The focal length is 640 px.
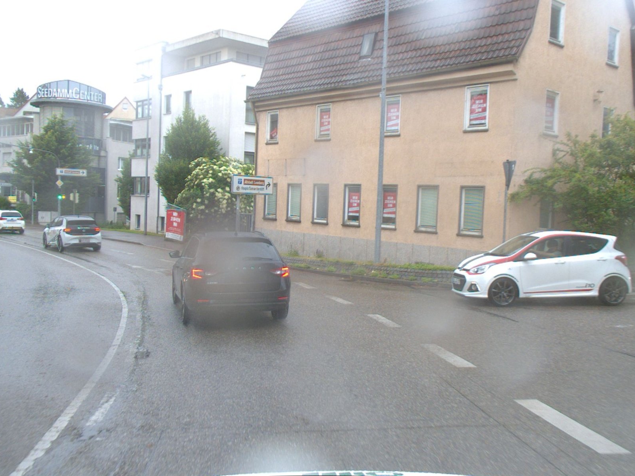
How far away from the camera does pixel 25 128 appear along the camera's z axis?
76.5 m

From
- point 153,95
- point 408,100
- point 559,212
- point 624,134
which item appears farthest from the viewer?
point 153,95

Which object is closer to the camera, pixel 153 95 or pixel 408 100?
pixel 408 100

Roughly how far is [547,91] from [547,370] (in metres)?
14.9

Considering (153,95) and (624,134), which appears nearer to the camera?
(624,134)

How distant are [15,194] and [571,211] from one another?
71364mm

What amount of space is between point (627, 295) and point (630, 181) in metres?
6.65

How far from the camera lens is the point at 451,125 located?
20870 mm

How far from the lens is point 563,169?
19.0 m

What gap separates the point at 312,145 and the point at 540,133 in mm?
9398

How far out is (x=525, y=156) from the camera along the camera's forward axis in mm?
19534

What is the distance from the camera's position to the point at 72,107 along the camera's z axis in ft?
238

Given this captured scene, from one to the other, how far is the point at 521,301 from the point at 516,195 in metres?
6.26

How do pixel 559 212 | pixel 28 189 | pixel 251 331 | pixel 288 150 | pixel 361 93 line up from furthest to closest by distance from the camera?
pixel 28 189 → pixel 288 150 → pixel 361 93 → pixel 559 212 → pixel 251 331

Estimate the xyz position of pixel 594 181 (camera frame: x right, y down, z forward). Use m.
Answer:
(8.61, -1.69, 19.85)

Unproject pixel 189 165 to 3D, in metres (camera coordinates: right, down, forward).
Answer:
(-7.98, -4.33, 39.98)

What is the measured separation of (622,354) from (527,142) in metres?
12.4

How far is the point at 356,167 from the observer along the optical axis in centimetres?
2419

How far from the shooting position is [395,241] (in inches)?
895

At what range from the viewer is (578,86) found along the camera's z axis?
21.4m

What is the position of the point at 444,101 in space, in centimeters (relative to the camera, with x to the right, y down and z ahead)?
(420, -431, 2115)

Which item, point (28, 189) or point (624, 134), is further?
point (28, 189)

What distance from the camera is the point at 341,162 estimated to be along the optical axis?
81.4ft
